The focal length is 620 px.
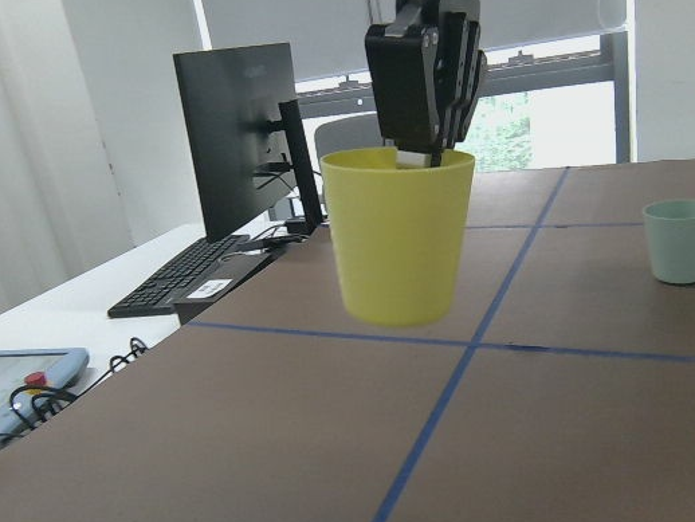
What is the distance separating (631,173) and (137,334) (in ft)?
3.118

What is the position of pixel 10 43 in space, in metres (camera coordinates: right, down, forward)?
(-1.179, -0.760, 2.176)

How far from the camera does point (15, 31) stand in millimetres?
2144

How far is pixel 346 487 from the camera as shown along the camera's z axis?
1.579 ft

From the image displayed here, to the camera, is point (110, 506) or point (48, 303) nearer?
point (110, 506)

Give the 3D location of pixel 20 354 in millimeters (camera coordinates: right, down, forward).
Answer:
(-527, 152, 996)

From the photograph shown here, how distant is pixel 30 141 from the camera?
2292mm

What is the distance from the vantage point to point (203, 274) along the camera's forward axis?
1.306m

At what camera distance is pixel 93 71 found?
7.322ft

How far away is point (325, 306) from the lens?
0.819 m

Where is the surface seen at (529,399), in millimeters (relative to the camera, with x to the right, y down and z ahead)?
(162, 123, 555)

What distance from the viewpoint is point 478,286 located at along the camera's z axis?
2.632 feet

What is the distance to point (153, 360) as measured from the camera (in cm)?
74.9

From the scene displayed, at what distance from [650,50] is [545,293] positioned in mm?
1873

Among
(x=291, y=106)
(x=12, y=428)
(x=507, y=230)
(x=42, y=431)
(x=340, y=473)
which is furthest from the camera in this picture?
(x=291, y=106)

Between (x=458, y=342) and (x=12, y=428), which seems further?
(x=12, y=428)

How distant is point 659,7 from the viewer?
2173 mm

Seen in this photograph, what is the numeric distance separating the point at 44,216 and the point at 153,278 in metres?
1.202

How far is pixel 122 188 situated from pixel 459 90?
2244mm

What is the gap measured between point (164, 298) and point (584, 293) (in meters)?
0.786

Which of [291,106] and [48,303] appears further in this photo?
[48,303]

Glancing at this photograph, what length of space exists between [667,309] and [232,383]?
0.472m

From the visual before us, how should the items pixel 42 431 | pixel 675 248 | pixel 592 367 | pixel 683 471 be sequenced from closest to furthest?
1. pixel 683 471
2. pixel 592 367
3. pixel 42 431
4. pixel 675 248
